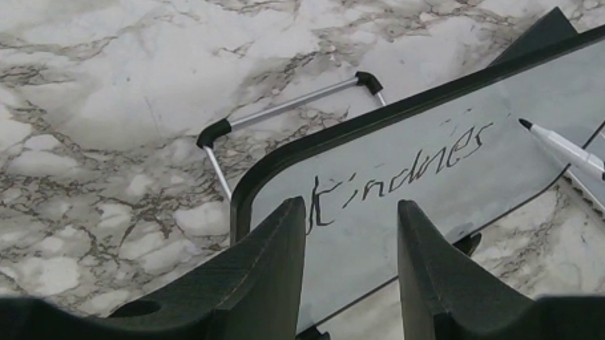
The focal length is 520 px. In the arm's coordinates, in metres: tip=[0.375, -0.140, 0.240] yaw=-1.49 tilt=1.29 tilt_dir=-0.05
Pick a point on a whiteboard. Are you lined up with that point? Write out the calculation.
Whiteboard: at (447, 149)
Spot straight below the gripper: (217, 293)
Gap right in the image: about 0.071 m
Gap up in the image: about 0.052 m
Image right, in the arm's axes = (cos(yaw), sin(yaw)) = (cos(-1.49), sin(-1.49)) = (0.081, -0.997)
Image up, in the arm's axes = (-sin(yaw), cos(yaw)) = (0.997, 0.081)
Move = gap right * image right + gap up * image up = 0.071 * (0.081, -0.997) + 0.052 * (0.997, 0.081) = (0.058, -0.067) m
Target = tip + move = (0.375, -0.140) + (0.058, -0.067) = (0.433, -0.207) m
Distance to move = sqrt(0.058^2 + (-0.067)^2) = 0.089 m
Lined up (within 0.02 m)? 0.089 >= 0.02, so no
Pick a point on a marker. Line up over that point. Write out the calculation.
Marker: at (563, 149)
Spot straight below the gripper: (217, 293)
Gap right in the image: about 0.139 m
Gap up in the image: about 0.062 m
Image right, in the arm's axes = (cos(yaw), sin(yaw)) = (cos(-1.49), sin(-1.49)) = (0.081, -0.997)
Image up, in the arm's axes = (-sin(yaw), cos(yaw)) = (0.997, 0.081)
Move = gap right * image right + gap up * image up = 0.139 * (0.081, -0.997) + 0.062 * (0.997, 0.081) = (0.073, -0.134) m
Target = tip + move = (0.375, -0.140) + (0.073, -0.134) = (0.448, -0.274) m
Distance to move = sqrt(0.073^2 + (-0.134)^2) = 0.153 m
Lined up before moving (within 0.02 m)? 0.153 >= 0.02, so no
